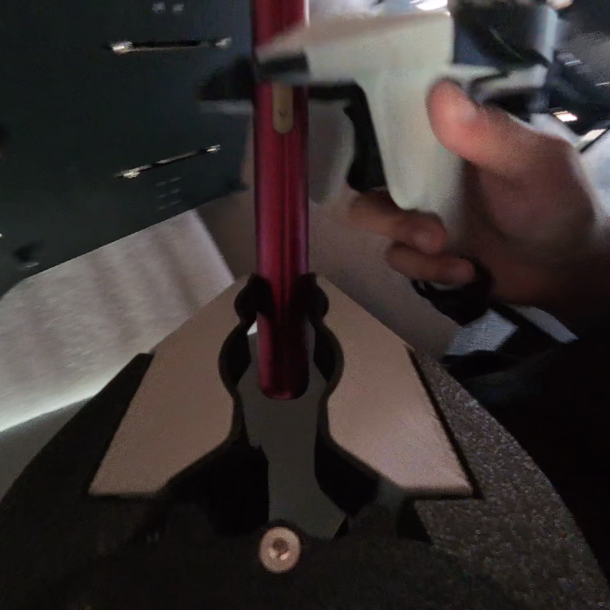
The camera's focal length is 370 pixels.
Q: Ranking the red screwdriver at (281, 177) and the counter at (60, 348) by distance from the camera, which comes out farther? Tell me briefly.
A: The counter sits farther back.
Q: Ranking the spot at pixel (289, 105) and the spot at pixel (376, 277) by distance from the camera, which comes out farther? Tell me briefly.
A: The spot at pixel (376, 277) sits farther back.
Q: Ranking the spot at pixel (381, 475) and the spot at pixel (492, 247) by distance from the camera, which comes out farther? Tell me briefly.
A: The spot at pixel (492, 247) sits farther back.
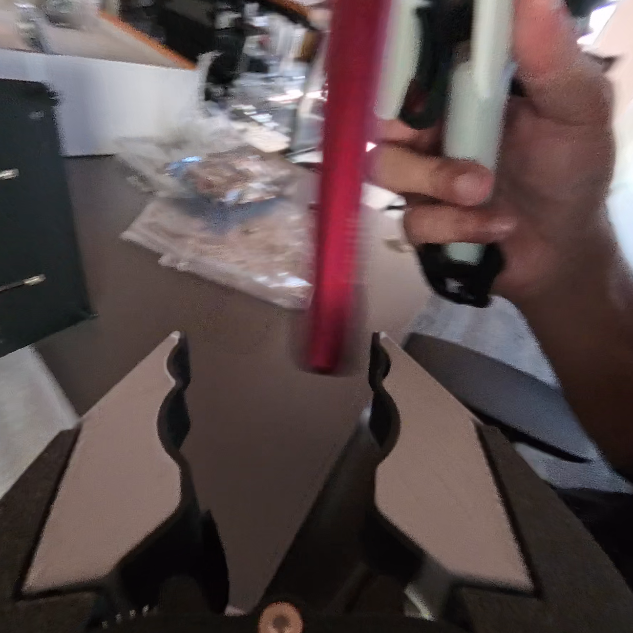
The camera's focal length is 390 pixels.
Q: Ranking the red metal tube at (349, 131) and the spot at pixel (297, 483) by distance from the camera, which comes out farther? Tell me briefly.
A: The spot at pixel (297, 483) sits farther back.
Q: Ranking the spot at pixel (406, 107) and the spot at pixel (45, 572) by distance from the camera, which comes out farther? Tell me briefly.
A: The spot at pixel (406, 107) sits farther back.
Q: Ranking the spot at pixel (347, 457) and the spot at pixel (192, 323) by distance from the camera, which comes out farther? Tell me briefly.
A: The spot at pixel (192, 323) sits farther back.
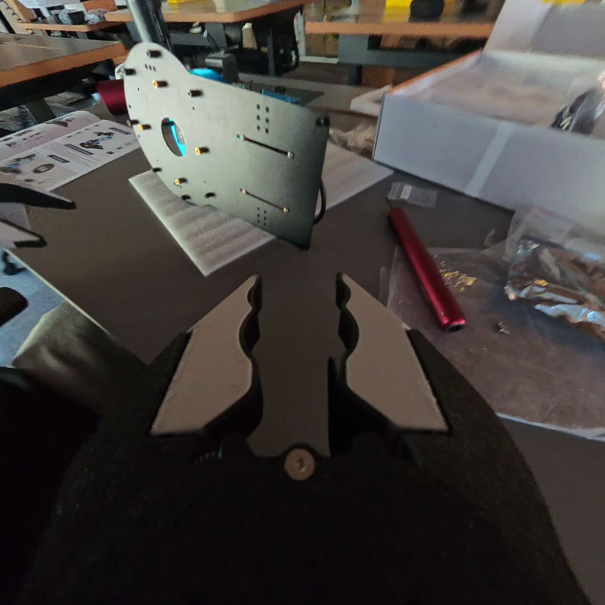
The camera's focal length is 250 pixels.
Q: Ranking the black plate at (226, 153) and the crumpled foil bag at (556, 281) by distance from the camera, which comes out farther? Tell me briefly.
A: The black plate sits farther back.
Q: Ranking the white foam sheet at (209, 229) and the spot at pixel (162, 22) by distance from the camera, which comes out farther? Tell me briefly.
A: The spot at pixel (162, 22) sits farther back.
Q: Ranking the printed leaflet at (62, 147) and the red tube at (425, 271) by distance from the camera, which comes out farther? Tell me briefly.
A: The printed leaflet sits farther back.
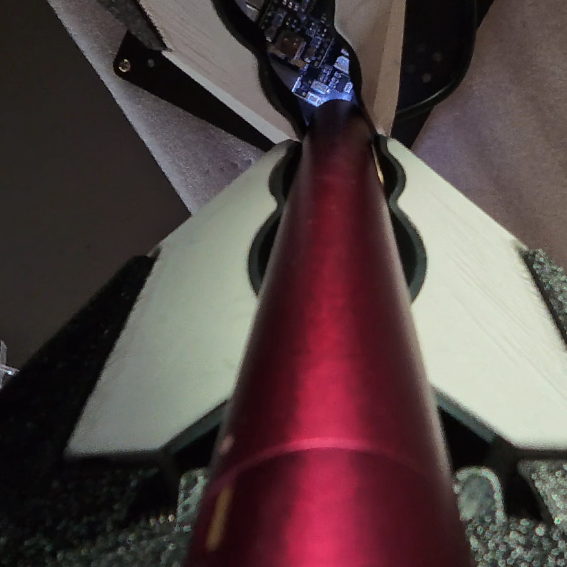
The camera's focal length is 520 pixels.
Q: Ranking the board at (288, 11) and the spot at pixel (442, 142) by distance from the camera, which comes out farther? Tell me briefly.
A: The spot at pixel (442, 142) sits farther back.
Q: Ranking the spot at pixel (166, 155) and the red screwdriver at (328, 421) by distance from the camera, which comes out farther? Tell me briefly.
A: The spot at pixel (166, 155) sits farther back.
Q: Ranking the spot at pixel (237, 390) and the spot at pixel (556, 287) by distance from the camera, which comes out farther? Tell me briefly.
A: The spot at pixel (556, 287) sits farther back.
